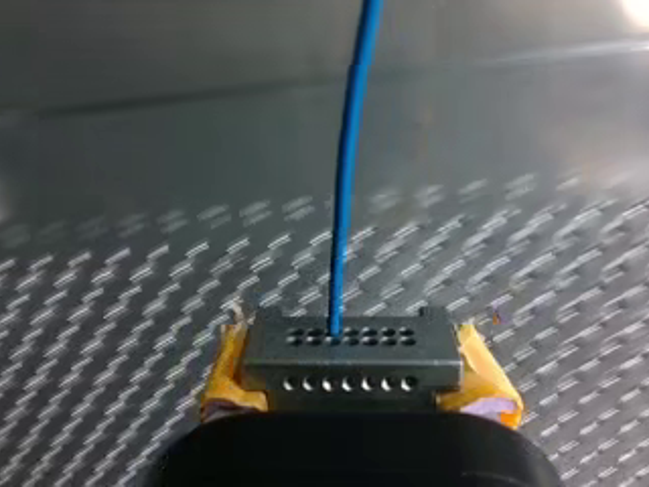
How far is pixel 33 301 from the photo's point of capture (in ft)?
1.01

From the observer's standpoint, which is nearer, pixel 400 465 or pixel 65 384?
pixel 400 465

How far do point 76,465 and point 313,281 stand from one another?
18.5 centimetres

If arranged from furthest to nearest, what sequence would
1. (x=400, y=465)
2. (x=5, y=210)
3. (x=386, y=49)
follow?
(x=5, y=210) > (x=386, y=49) > (x=400, y=465)

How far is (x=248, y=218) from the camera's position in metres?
0.28

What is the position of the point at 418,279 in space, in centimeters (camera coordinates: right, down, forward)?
(4.4, 1.7, 28.4)

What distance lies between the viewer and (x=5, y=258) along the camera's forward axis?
0.984 feet

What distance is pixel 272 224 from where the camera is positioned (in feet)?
0.92

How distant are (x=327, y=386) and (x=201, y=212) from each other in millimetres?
183

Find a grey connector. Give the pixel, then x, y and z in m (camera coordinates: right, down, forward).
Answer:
(345,352), at (0.004, 0.020, 0.113)

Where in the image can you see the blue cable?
(345,183)

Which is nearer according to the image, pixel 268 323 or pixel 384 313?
pixel 268 323

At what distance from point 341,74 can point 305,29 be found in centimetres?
2.2

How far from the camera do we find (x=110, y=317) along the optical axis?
0.31m

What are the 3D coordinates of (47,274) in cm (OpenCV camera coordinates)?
(-13.4, 1.5, 30.2)

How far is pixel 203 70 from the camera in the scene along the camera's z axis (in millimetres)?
255

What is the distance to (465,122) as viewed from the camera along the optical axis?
25.4cm

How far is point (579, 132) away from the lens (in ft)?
0.82

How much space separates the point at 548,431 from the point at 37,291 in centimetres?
26.8
